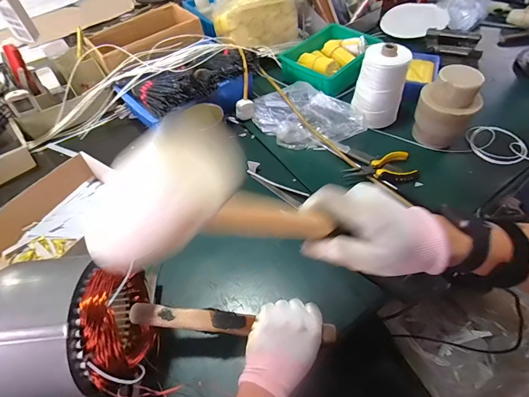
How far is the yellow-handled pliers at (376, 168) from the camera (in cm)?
63.3
